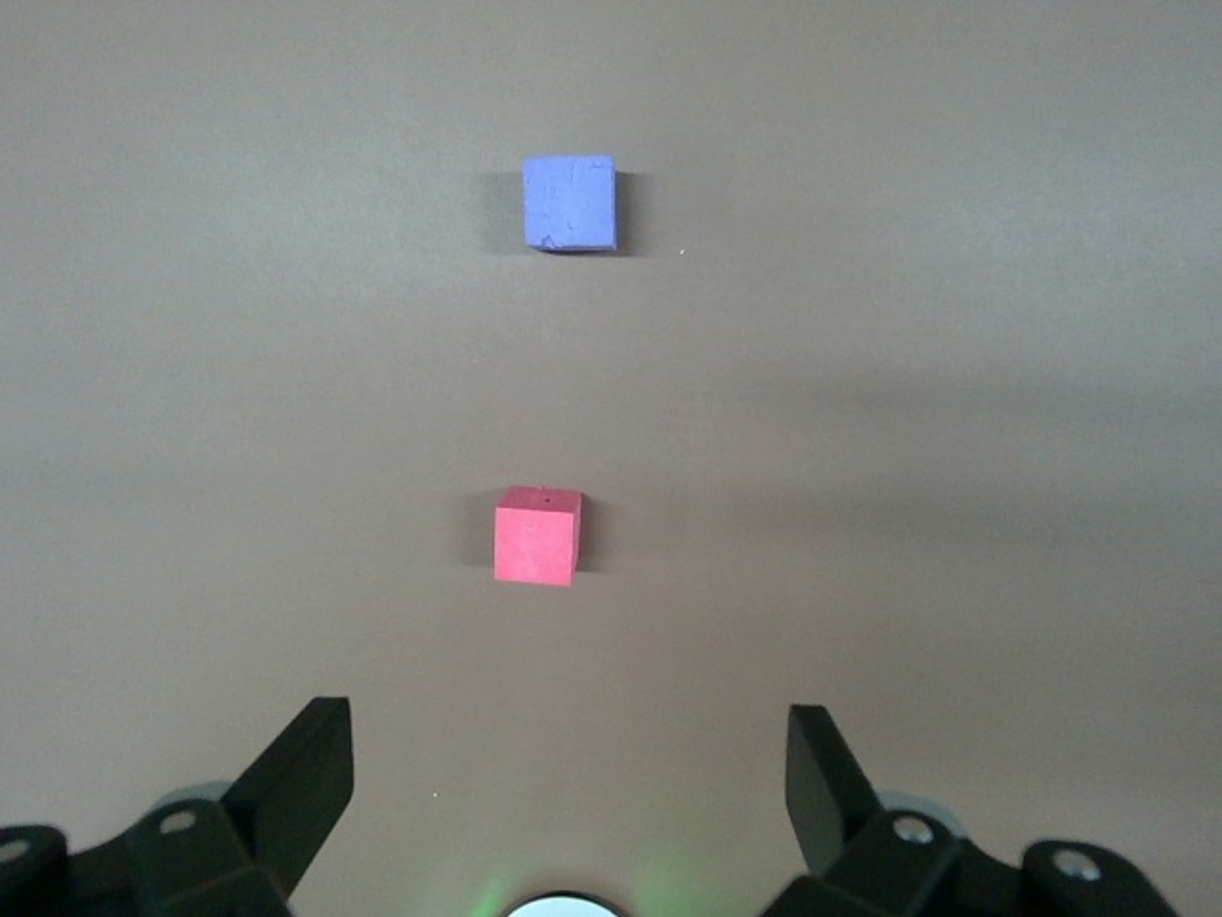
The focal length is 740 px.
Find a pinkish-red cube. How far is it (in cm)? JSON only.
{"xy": [537, 537], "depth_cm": 56.2}
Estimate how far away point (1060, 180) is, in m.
0.545
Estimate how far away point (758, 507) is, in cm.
60.9
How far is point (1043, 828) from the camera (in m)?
0.665
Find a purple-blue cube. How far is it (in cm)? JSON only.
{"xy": [569, 203], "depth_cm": 50.7}
